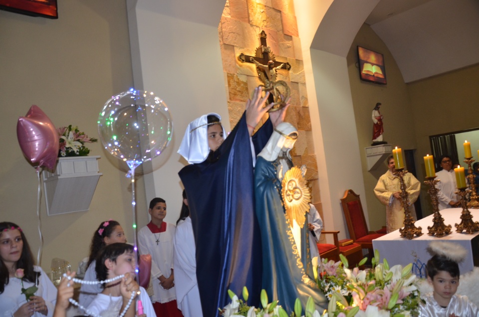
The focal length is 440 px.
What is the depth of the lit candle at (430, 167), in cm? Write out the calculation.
Endpoints: (428, 154), (430, 177)
Real size: about 21.7 cm
Apparent size = sqrt((430 - 428)^2 + (177 - 154)^2) = 23 px
Depth = focal length * real size / apparent size = 440 * 21.7 / 23 = 415.1 cm
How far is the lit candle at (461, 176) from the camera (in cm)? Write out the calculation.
Endpoints: (459, 166), (462, 188)
Real size: about 21.4 cm
Apparent size = sqrt((462 - 459)^2 + (188 - 166)^2) = 22 px
Depth = focal length * real size / apparent size = 440 * 21.4 / 22 = 428.0 cm
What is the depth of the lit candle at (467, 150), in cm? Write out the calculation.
Endpoints: (466, 140), (468, 158)
Real size: about 19.8 cm
Apparent size = sqrt((468 - 466)^2 + (158 - 140)^2) = 18 px
Depth = focal length * real size / apparent size = 440 * 19.8 / 18 = 484.0 cm
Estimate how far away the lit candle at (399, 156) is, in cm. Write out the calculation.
Endpoints: (396, 146), (400, 169)
Real size: about 21.6 cm
Apparent size = sqrt((400 - 396)^2 + (169 - 146)^2) = 23 px
Depth = focal length * real size / apparent size = 440 * 21.6 / 23 = 413.2 cm
